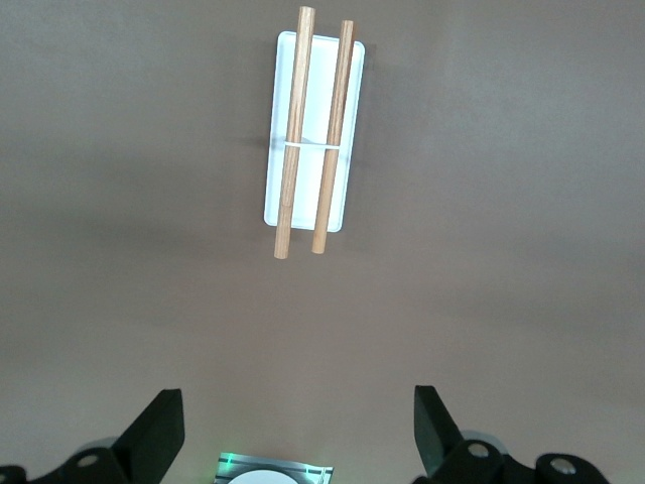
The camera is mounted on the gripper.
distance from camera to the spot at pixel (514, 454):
0.674 metres
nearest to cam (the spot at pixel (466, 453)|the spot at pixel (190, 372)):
the spot at pixel (466, 453)
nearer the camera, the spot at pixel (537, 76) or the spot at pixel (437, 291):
the spot at pixel (537, 76)
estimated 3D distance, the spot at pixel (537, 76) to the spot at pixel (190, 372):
0.637 metres
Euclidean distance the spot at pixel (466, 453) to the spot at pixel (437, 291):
0.488 metres
